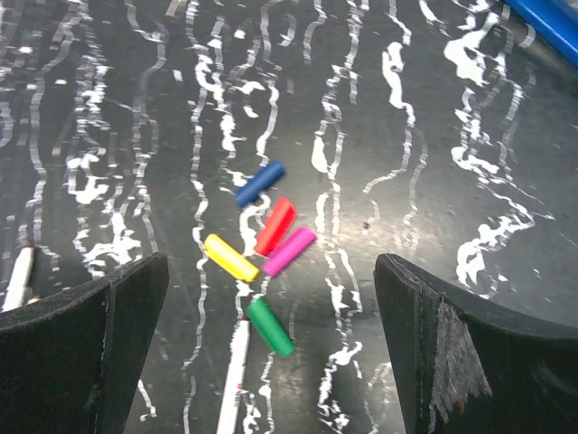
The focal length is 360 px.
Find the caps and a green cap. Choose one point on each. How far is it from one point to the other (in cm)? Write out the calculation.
Caps: at (275, 226), depth: about 24.3 cm
Green cap: at (270, 326), depth: about 23.3 cm
Difference across the image: about 6.6 cm
Depth difference = 24.3 - 23.3 = 1.0 cm
Total distance = sqrt(difference across the image^2 + depth difference^2) = sqrt(6.6^2 + 1.0^2) = 6.7 cm
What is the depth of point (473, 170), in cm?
24.4
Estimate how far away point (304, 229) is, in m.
0.241
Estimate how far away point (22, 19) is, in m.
0.307
